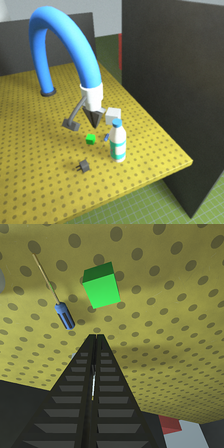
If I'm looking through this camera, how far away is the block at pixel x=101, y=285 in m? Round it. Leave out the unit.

0.13

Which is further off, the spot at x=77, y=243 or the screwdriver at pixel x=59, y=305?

screwdriver at pixel x=59, y=305

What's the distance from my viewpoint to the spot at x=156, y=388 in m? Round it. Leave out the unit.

0.38

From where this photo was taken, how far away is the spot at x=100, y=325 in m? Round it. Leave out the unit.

0.21

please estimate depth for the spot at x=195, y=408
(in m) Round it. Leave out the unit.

0.53

